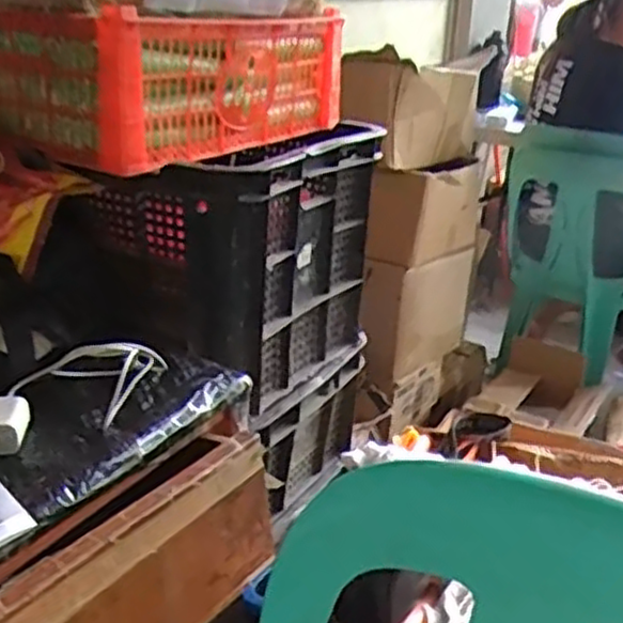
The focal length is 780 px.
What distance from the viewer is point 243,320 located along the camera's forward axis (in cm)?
85.6

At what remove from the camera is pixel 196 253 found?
803 millimetres

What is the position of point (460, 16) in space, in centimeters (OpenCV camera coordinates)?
(51.1, -101.8, 274.7)

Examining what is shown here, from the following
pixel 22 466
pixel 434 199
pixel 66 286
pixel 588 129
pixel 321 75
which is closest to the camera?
pixel 22 466

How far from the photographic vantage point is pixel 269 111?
987 millimetres

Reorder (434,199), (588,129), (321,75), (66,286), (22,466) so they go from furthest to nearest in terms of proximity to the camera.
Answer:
(588,129) > (434,199) > (321,75) > (66,286) > (22,466)

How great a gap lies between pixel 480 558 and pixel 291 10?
27.92 inches

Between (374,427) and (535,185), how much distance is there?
0.93 m

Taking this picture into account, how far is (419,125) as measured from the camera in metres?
1.70

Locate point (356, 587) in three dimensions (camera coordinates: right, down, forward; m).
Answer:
(0.047, 0.291, 0.821)

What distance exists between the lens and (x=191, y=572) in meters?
0.62

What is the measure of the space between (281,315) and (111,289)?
7.79 inches

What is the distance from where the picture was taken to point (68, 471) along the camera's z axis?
58.9 centimetres

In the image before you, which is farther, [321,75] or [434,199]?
[434,199]

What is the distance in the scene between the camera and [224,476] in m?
0.64

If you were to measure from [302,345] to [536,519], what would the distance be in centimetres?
45.6

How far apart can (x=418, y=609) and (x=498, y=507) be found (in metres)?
0.37

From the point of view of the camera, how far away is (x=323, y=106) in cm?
112.0

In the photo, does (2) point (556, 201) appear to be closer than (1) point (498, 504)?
No

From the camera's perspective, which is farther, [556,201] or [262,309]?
[556,201]

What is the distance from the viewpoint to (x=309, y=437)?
103.3 centimetres

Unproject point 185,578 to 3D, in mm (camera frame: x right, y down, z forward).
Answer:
(-101, 215, 620)

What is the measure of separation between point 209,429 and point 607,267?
1.64 metres
